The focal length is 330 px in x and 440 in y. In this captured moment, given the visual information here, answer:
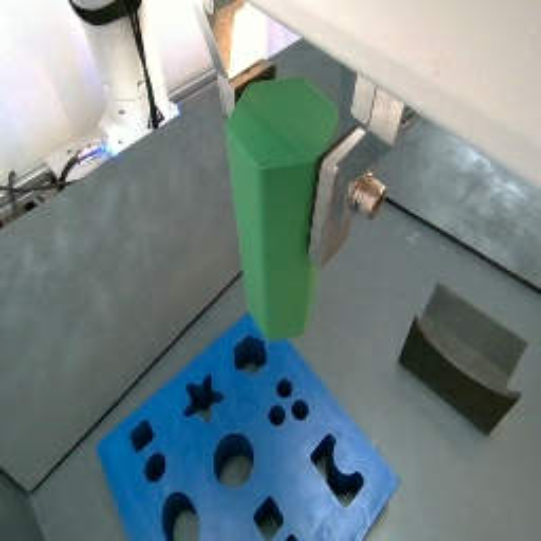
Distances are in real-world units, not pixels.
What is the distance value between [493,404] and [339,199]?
37.1 cm

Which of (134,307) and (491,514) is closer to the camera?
(491,514)

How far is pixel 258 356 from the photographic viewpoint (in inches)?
17.48

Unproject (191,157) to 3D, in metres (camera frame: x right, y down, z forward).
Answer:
(-0.111, -0.132, 0.503)

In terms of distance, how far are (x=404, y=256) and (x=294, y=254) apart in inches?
18.76

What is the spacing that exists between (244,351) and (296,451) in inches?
4.96

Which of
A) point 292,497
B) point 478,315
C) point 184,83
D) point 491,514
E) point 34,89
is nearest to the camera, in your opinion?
point 292,497

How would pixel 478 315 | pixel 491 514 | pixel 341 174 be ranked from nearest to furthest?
pixel 341 174 → pixel 491 514 → pixel 478 315

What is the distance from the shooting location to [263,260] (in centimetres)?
14.1

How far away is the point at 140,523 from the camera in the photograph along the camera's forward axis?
1.043ft

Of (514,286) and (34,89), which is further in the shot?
(34,89)

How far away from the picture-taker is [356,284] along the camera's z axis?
531 millimetres

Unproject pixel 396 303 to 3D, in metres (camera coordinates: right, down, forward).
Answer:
(0.204, 0.035, 0.508)

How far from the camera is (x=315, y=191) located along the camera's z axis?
11.8 centimetres

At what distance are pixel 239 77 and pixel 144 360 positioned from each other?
1.279ft

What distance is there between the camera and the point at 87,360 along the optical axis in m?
0.412

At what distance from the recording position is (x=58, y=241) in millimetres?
395

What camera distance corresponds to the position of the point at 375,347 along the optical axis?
0.470 m

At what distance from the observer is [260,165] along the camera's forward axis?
0.110m

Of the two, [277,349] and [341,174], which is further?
[277,349]

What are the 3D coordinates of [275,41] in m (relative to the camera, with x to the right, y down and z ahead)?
(0.038, -0.557, 1.055)

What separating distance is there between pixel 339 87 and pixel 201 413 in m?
0.546

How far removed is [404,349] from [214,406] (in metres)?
0.253
